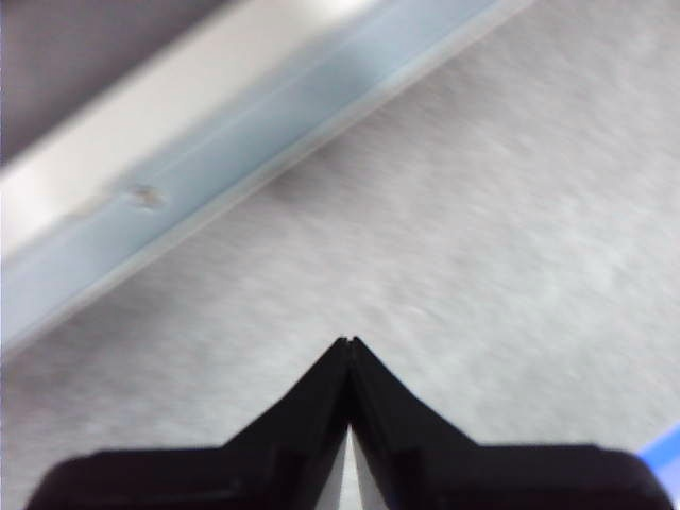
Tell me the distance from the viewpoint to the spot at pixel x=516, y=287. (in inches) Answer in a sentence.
Along the camera's viewing axis, the spot at pixel x=516, y=287 is 8.3 in out.
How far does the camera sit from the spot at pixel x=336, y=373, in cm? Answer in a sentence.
The spot at pixel x=336, y=373 appears at a camera distance of 10.6 cm.
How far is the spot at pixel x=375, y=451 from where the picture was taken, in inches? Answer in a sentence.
The estimated depth of the spot at pixel x=375, y=451 from the camera is 3.3 in.
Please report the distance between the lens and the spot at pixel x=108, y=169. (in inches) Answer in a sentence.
In this image, the depth of the spot at pixel x=108, y=169 is roughly 5.0 in.
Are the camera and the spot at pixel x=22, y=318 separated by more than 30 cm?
nope
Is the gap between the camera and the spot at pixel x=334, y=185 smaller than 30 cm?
yep
